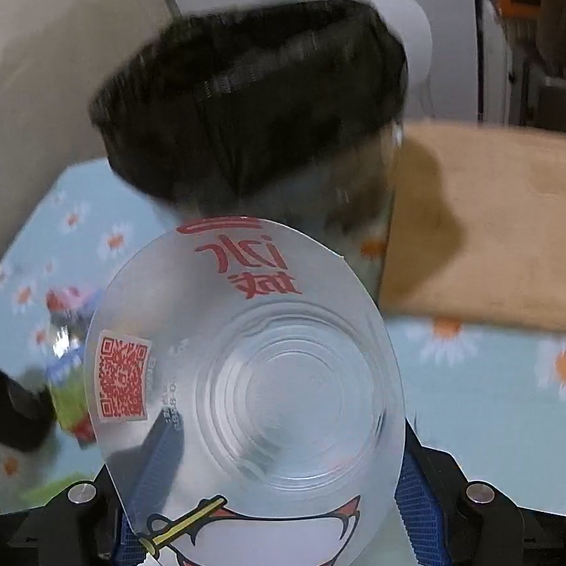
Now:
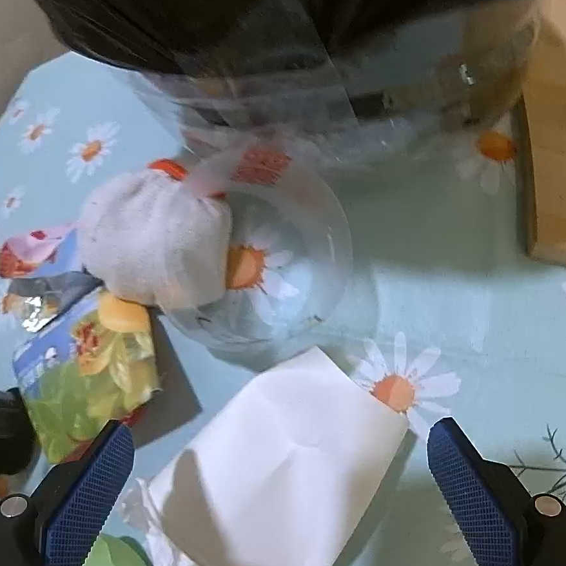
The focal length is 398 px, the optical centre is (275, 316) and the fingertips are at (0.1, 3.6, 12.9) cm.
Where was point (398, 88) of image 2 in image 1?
[296, 207]
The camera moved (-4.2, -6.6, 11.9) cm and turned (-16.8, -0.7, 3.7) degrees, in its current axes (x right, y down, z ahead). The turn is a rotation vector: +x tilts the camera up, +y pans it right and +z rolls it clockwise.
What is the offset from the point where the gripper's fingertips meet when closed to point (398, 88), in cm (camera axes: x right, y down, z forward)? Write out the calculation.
In image 1: (296, 207)
Lens distortion: too large to triangulate
Estimated depth ≈ 11.2 cm
Right of the camera ≈ 4.1 cm
Down from the camera ≈ -7.6 cm
Offset = (right, down, depth) - fingertips = (4.1, -7.6, 11.2) - (0.1, 3.6, 12.9) = (4.0, -11.2, -1.7) cm
Between the fingers? no
